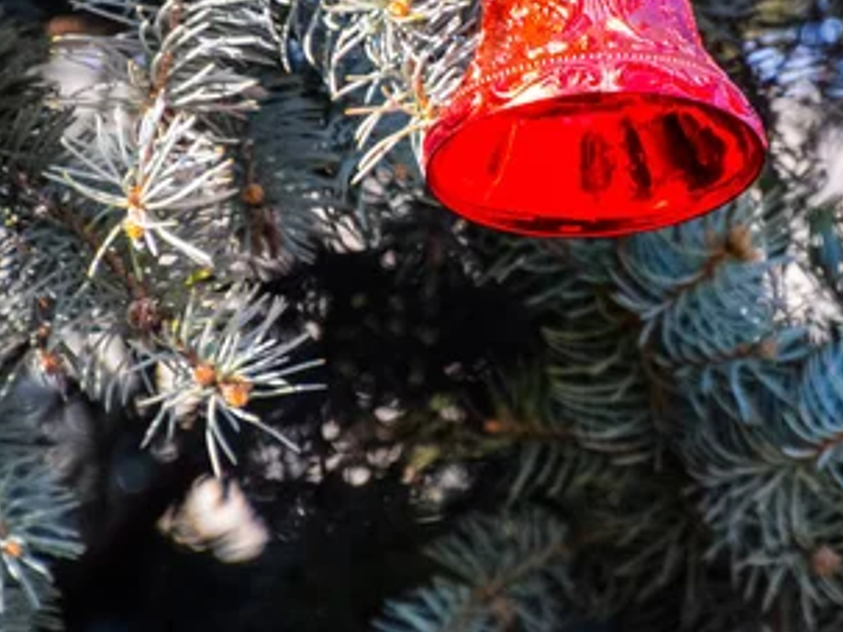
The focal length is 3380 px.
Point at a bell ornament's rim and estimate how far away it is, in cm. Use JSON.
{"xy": [602, 224], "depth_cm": 78.0}
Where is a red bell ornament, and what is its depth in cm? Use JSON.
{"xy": [588, 76], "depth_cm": 72.5}
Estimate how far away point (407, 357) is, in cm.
93.9
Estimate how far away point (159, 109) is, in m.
0.738
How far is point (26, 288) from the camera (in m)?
0.768
